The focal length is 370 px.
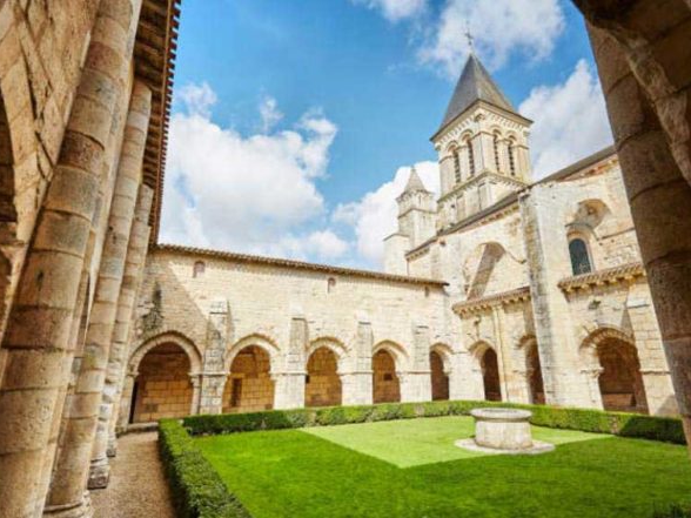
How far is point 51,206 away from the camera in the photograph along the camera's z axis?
2736mm

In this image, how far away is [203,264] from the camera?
1427 centimetres

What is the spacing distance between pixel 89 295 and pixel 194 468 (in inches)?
105

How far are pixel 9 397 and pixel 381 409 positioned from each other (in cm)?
1313

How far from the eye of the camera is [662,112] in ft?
5.05

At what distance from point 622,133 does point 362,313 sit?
1458cm

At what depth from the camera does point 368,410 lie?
13.9 metres

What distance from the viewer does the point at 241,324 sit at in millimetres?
14242

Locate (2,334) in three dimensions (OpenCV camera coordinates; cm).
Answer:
(-210, 46, 244)

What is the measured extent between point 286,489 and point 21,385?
4.68 meters

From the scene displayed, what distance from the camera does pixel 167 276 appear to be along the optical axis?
1354cm

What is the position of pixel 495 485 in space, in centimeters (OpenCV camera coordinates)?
(241, 363, 577)

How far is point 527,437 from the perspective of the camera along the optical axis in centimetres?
829

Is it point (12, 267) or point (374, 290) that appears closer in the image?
point (12, 267)

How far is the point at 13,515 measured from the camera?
239 cm

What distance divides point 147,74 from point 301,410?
1069cm

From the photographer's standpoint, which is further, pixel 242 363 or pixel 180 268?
pixel 242 363

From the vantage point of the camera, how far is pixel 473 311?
16.6 m

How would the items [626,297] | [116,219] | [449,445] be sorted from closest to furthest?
[116,219], [449,445], [626,297]

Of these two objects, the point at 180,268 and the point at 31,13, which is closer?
the point at 31,13

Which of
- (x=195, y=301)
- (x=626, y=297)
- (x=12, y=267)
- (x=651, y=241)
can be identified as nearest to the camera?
(x=651, y=241)

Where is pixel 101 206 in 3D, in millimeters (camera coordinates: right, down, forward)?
(-2875, -628, 4615)

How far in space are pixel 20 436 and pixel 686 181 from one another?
13.0ft
